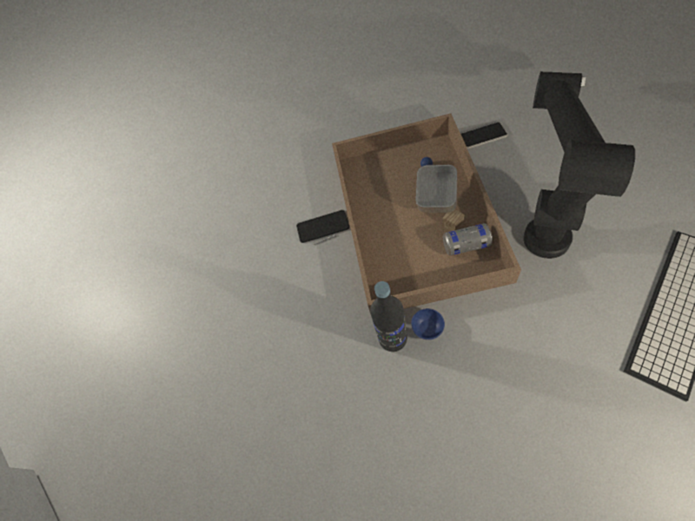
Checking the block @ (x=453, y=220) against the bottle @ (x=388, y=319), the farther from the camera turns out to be the block.
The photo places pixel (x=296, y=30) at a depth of 6.3 ft.
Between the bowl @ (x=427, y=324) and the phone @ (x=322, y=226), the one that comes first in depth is the bowl.
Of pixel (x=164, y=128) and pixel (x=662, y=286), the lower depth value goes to pixel (x=662, y=286).
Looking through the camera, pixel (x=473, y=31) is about 5.6 ft away.
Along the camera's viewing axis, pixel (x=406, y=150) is 4.8 ft out.
